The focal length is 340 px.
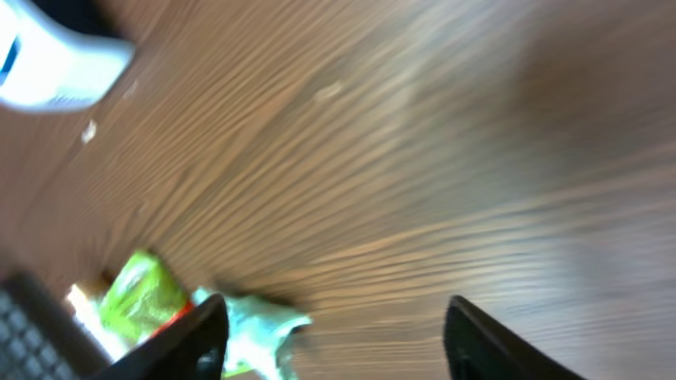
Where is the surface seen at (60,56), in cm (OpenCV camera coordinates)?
(-19.0, -9.2, 23.5)

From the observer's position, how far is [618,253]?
7.17 inches

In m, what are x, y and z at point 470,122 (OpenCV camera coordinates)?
(0.075, -0.036, 0.189)

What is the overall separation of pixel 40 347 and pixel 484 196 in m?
0.686

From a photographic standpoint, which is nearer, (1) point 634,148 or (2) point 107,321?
(1) point 634,148

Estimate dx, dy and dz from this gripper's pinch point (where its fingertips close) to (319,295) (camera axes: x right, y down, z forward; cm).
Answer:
(-1.3, 5.7, 19.9)

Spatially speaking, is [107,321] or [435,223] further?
[107,321]

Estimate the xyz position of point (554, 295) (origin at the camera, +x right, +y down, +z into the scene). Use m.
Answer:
(0.133, 0.065, 0.206)

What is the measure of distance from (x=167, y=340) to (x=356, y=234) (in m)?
0.192

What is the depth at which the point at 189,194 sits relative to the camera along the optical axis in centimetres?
31.5

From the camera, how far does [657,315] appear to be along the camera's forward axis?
0.610 feet

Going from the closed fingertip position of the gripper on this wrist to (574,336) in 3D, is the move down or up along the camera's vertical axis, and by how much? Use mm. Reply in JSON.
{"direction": "down", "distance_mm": 57}

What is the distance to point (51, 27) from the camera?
221 mm

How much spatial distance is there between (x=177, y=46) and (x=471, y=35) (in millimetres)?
205

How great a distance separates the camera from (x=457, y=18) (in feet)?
0.563

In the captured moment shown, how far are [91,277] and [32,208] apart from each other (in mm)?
124

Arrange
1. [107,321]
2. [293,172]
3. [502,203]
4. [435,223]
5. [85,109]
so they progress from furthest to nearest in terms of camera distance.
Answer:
[107,321] → [85,109] → [293,172] → [435,223] → [502,203]

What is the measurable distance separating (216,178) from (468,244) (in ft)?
0.674

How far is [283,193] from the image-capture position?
0.266m

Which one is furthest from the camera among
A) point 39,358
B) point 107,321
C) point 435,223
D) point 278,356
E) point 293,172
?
point 39,358

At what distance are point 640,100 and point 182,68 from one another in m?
0.281

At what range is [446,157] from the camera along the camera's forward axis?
202 mm

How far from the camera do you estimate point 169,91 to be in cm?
27.4

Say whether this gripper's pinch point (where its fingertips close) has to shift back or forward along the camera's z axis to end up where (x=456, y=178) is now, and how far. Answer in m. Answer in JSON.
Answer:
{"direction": "forward", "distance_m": 0.109}

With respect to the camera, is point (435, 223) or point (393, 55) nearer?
point (393, 55)

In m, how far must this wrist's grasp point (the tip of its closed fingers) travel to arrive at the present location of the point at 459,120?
0.139

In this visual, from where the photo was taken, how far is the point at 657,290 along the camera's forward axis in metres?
0.181
